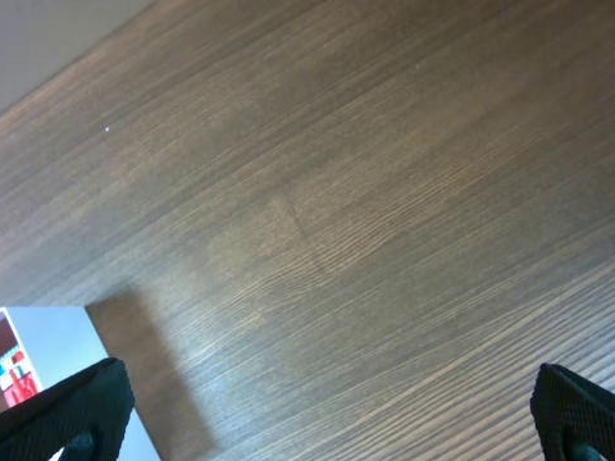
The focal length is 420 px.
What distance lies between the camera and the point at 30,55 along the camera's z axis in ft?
1.574

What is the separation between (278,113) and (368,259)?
17.9 cm

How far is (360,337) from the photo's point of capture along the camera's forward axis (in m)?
0.377

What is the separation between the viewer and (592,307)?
338 mm

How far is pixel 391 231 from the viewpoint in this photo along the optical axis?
1.273ft

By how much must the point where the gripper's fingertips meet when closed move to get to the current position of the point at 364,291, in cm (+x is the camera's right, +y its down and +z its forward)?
(4.8, 2.2, 28.9)

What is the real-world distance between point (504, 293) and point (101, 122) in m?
0.462

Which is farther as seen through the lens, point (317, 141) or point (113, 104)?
point (113, 104)

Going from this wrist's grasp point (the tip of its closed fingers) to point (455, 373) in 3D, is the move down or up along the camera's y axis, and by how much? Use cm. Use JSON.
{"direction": "down", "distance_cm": 9.0}

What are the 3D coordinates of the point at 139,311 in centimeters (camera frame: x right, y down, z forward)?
(-17.0, 8.3, 43.1)

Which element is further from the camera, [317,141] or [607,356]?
[317,141]

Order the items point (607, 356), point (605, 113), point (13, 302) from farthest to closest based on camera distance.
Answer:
1. point (13, 302)
2. point (605, 113)
3. point (607, 356)

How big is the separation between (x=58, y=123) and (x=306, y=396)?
1.365 ft

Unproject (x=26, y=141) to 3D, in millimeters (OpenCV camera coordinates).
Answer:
(-328, -104, 502)

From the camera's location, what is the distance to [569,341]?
0.338 meters

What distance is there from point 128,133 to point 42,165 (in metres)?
0.111

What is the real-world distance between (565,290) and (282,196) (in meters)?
0.272

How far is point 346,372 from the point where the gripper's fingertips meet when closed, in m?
0.297

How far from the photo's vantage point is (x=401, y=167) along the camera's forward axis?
39.6cm

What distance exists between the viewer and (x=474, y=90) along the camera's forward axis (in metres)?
0.393

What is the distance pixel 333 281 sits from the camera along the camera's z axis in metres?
0.392

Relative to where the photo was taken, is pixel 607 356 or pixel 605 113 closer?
pixel 607 356

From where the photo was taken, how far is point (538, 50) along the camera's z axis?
386 millimetres

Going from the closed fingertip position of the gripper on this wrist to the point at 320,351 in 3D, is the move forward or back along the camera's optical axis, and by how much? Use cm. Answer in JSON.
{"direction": "forward", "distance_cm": 28.8}

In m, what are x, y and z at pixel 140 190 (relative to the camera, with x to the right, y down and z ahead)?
(-0.179, -0.043, 0.456)

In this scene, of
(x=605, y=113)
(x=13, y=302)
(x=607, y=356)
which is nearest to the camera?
(x=607, y=356)

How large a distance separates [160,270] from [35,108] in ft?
0.871
